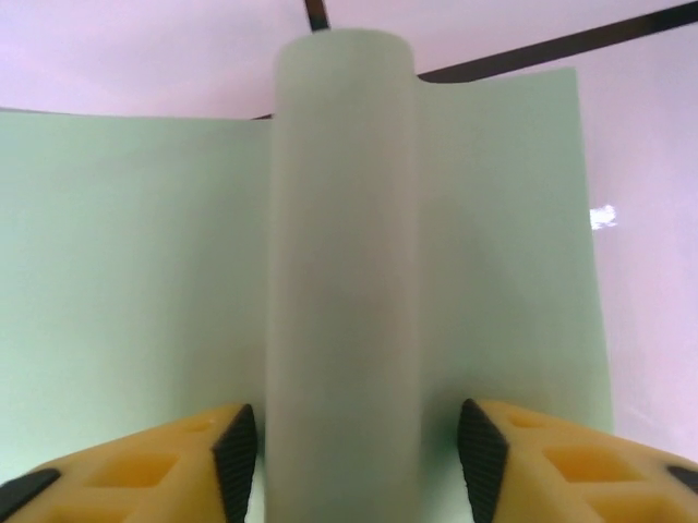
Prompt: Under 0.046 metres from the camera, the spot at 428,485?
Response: No.

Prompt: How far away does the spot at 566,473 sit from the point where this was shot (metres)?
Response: It's about 0.071 metres away.

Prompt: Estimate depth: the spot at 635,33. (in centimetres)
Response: About 8.4 centimetres.

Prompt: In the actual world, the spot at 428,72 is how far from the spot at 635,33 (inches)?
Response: Around 1.6 inches, point to point.

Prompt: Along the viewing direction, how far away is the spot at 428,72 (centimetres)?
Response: It's roughly 8.8 centimetres from the lens.

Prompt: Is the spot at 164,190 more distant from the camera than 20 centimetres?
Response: No.

